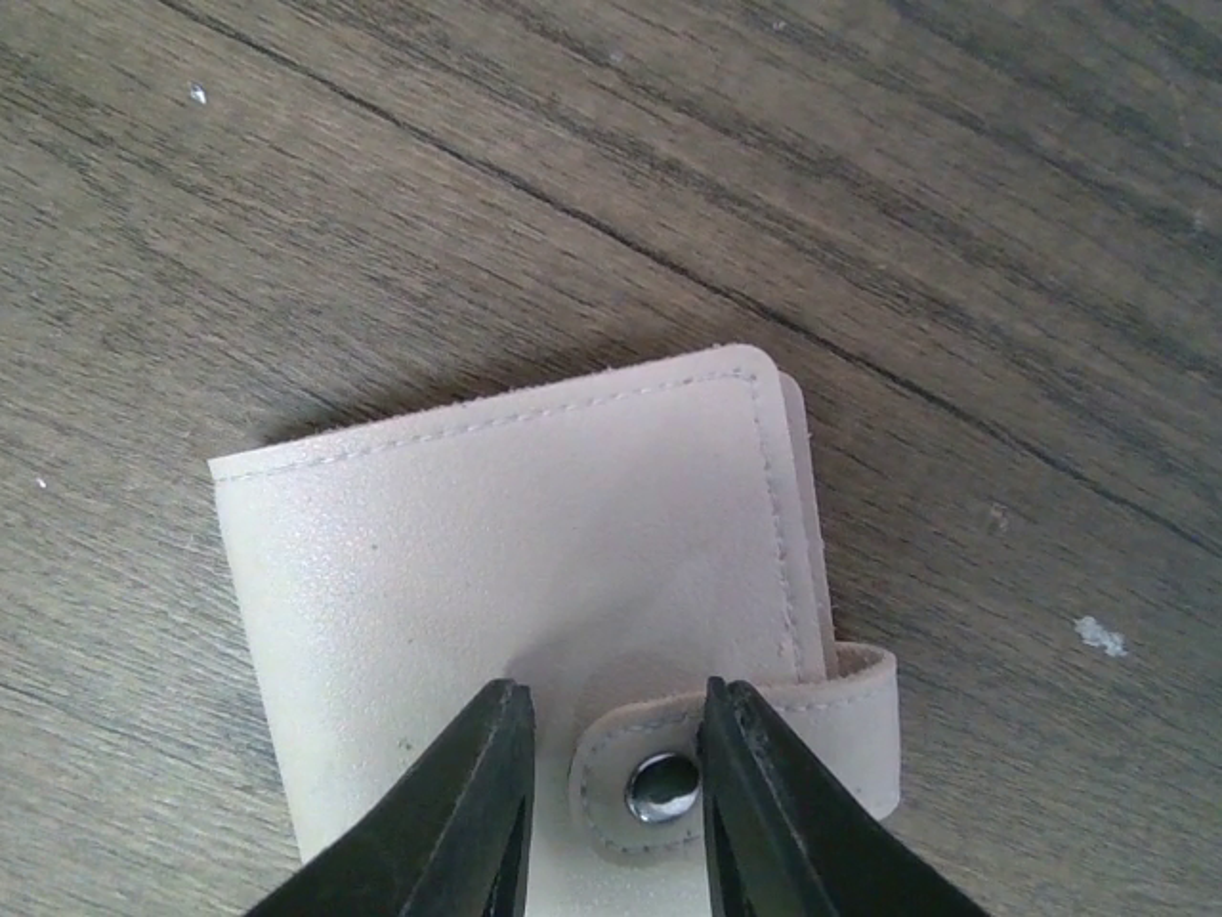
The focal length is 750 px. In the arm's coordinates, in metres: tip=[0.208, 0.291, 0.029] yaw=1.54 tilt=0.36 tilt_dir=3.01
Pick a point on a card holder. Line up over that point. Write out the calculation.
Card holder: pixel (596, 539)
Where the gripper would land: (619, 727)
Error right in the picture: about -0.003 m
Error up in the picture: about 0.025 m
Picture right, in the arm's axes = (cos(yaw), sin(yaw)) = (cos(1.54), sin(1.54)) = (0.031, 1.000)
Picture up, in the arm's axes = (-sin(yaw), cos(yaw)) = (-1.000, 0.031)
Move = error right * picture right + error up * picture up = -0.003 * (0.031, 1.000) + 0.025 * (-1.000, 0.031) = (-0.025, -0.002) m
Target = tip + move = (0.208, 0.291) + (-0.025, -0.002) = (0.183, 0.289) m
Length of the move = sqrt((-0.025)^2 + (-0.002)^2) = 0.025 m
Lined up to begin with (within 0.02 m)? 0.025 >= 0.02, so no
